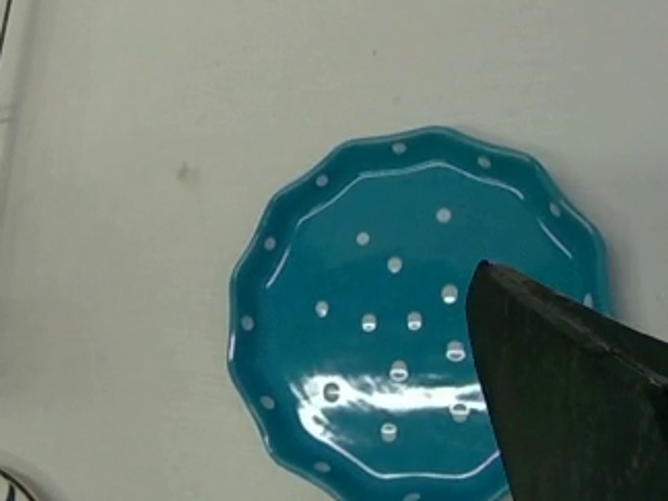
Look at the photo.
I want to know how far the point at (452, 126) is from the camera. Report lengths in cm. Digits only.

45.6

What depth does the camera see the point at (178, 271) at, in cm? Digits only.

49.6

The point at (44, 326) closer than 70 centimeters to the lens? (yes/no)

Yes

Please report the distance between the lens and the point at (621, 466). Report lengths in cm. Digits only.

9.9

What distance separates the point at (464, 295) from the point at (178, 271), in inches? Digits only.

6.9

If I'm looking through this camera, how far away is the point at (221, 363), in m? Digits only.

0.469

